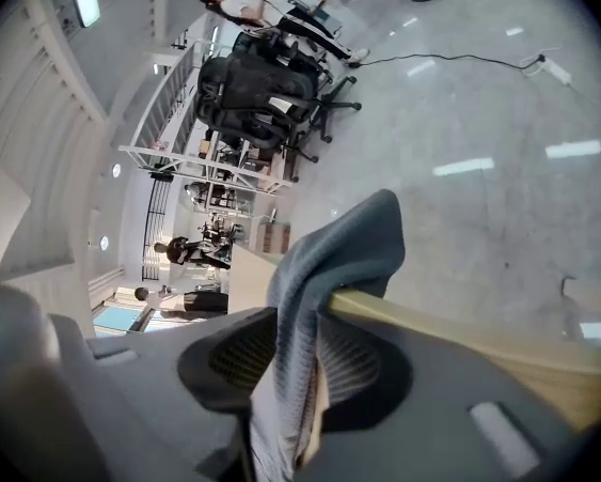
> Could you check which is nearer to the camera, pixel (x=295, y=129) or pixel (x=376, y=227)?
The closer one is pixel (x=376, y=227).
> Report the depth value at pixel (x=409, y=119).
About 67.6 cm.
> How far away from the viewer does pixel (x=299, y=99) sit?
Somewhere near 90.0 cm.
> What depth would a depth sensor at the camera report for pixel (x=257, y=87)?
Maybe 79.5 cm.
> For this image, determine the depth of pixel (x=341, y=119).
It's 118.5 cm away.
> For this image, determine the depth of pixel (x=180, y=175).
Close to 169.8 cm.
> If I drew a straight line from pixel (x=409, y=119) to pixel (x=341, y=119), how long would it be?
Looks like 69.2 cm.
